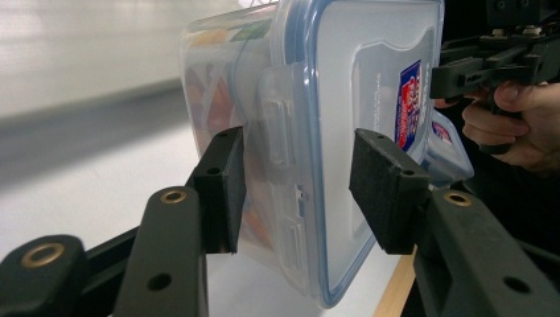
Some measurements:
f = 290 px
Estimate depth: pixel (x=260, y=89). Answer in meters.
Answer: Around 0.105 meters
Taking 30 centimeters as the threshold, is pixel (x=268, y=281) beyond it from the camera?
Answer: No
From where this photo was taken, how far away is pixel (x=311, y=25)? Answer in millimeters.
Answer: Around 92 millimeters
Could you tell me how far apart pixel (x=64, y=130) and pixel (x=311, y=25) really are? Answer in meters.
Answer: Around 0.199 meters
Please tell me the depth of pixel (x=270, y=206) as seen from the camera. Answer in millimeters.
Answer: Around 130 millimeters
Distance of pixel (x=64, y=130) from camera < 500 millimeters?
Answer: Yes
